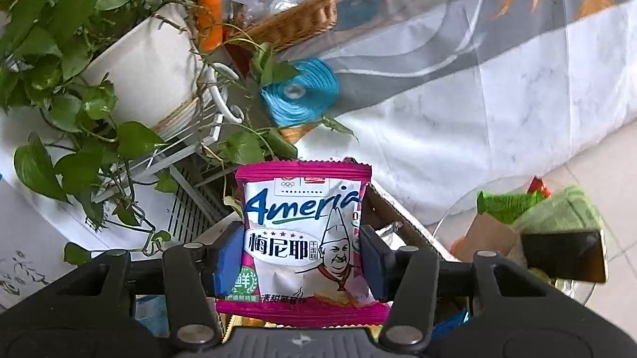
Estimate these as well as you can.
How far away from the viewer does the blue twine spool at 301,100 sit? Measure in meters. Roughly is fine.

0.47 m from the camera.

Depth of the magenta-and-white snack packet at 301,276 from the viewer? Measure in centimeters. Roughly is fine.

Roughly 12 cm from the viewpoint.

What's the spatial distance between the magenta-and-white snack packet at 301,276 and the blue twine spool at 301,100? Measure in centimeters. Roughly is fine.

Roughly 36 cm.

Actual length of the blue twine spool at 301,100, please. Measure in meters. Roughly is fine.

Looks like 0.10 m.

